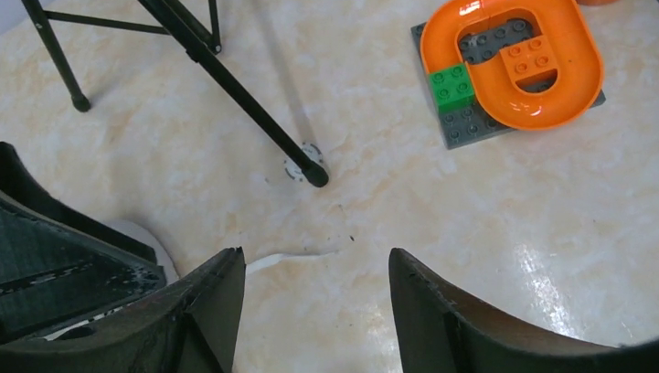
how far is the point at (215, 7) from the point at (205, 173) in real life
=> ~18.6 cm
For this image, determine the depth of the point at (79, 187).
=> ~48.0 cm
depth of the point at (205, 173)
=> ~43.1 cm
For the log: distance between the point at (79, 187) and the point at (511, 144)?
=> ~48.7 cm
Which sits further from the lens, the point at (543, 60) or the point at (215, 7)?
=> the point at (215, 7)
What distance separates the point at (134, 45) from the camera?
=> ~50.8 cm
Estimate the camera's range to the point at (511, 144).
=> ~34.5 cm
